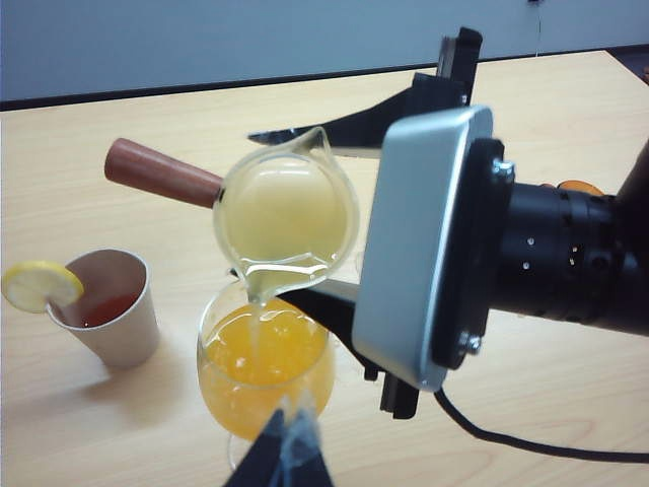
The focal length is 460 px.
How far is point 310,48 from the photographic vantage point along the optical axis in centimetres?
194.5

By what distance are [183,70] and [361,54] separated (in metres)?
0.762

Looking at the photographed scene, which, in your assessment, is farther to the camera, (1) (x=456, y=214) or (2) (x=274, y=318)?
(2) (x=274, y=318)

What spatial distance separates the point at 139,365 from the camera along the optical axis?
419mm

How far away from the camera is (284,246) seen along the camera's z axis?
19.8cm

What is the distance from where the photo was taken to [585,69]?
2.661 ft

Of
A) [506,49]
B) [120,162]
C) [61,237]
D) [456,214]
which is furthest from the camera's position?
[506,49]

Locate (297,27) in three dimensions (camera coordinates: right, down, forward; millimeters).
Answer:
(-143, -870, 1856)

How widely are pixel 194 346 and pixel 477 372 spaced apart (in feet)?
0.882

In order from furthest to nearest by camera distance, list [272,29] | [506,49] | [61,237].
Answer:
[506,49] > [272,29] > [61,237]

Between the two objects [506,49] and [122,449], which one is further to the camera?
[506,49]

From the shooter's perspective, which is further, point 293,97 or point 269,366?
point 293,97

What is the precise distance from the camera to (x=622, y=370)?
45.1cm

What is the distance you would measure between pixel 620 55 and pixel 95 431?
2.942 meters

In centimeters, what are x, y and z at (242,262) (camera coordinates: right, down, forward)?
(-3.9, 0.8, 19.8)

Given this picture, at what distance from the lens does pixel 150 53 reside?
1.773 metres

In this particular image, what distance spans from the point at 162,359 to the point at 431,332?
0.367 meters

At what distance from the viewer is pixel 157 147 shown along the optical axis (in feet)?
1.983

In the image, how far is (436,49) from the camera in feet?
6.973

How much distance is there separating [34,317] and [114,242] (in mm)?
105

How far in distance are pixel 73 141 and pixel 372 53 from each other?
1694mm

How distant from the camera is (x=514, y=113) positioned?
0.712m

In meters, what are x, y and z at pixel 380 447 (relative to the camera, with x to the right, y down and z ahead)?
(0.040, 0.171, 0.390)
